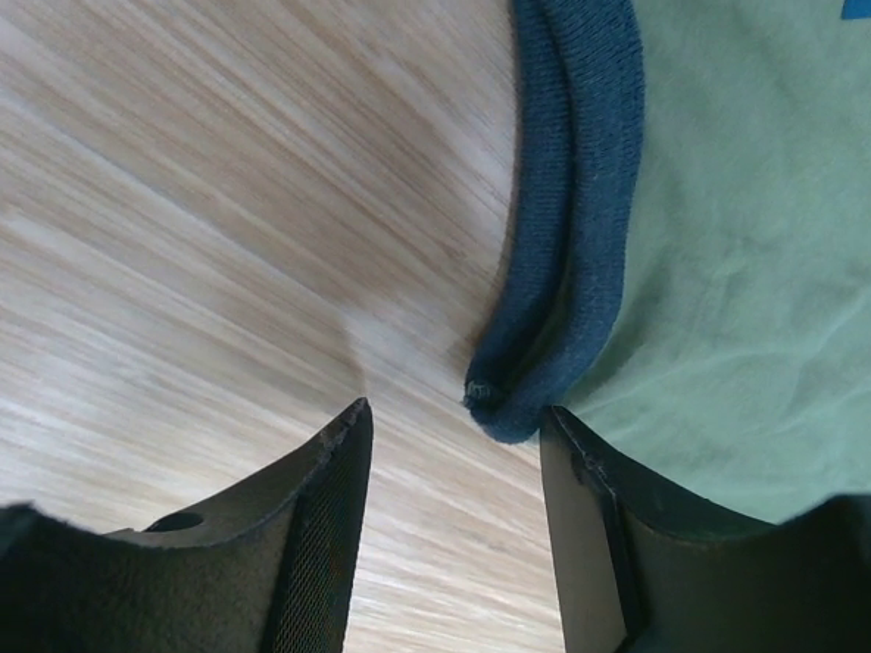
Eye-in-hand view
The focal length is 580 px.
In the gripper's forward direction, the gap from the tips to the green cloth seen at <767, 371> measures 0.035 metres.
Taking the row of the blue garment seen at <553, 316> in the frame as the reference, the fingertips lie below it.
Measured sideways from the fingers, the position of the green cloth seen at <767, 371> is 0.103 metres right.
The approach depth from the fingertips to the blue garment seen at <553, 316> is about 0.019 metres.
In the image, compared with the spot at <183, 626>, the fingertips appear higher.
